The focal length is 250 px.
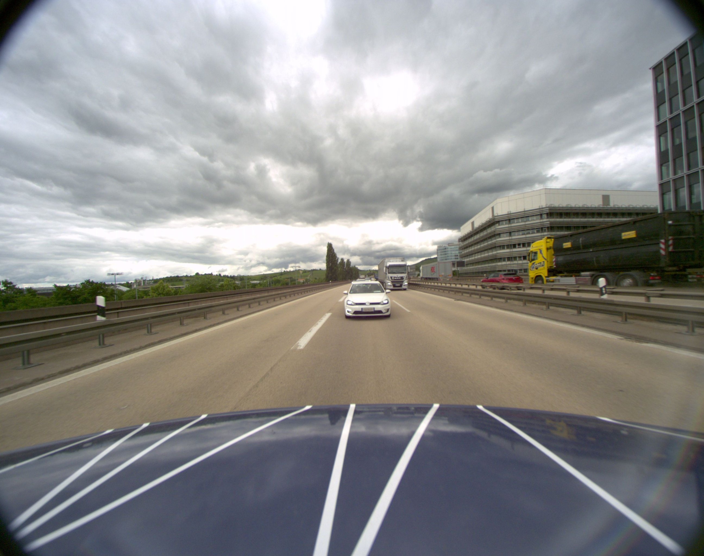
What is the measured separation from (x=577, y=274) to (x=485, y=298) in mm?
7892

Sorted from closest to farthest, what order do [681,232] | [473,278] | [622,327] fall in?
1. [622,327]
2. [681,232]
3. [473,278]

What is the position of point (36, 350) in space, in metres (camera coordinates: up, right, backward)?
(-1.27, -5.78, -4.51)

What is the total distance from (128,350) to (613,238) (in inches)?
842

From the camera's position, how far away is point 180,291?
6111cm

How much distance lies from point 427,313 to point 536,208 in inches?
3572

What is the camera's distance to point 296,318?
430 inches

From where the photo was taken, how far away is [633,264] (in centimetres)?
1261

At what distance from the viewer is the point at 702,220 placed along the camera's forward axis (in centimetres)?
997

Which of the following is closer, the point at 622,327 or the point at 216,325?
the point at 622,327

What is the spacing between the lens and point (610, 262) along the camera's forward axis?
13.8m

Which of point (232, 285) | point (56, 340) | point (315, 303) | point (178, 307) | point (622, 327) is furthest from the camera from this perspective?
point (232, 285)

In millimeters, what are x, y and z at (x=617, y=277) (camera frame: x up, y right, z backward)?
(155, 14640, -13706)

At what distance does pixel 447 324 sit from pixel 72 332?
10.6m

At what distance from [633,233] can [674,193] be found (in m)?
38.8

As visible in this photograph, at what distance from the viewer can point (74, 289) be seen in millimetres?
47261

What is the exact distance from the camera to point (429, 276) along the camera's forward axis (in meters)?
52.5

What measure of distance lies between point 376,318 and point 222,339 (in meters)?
5.71

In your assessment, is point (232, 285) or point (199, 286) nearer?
point (199, 286)

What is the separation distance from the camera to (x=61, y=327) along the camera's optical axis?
5948 millimetres

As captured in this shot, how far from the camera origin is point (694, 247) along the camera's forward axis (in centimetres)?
1023

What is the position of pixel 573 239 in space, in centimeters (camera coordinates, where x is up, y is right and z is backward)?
(278, 1496, -1681)

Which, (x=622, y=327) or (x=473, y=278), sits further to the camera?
(x=473, y=278)
